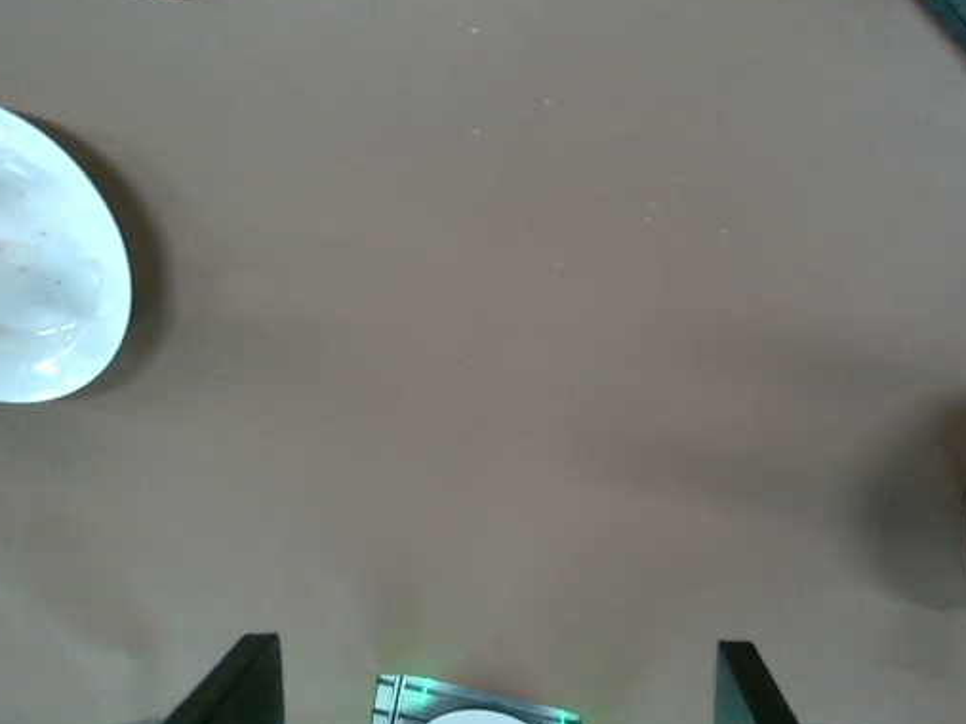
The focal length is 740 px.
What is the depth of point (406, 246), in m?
0.539
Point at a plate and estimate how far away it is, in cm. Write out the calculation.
Pixel: (16, 292)
Edge pixels: (35, 128), (35, 402)
Span in pixels = 402 − 128 = 274 px
Actual span ≈ 20.6 cm
Depth = focal length × actual span / span in pixels = 740 × 20.6 / 274 = 55.6 cm
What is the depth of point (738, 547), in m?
0.616
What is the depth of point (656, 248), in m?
0.529
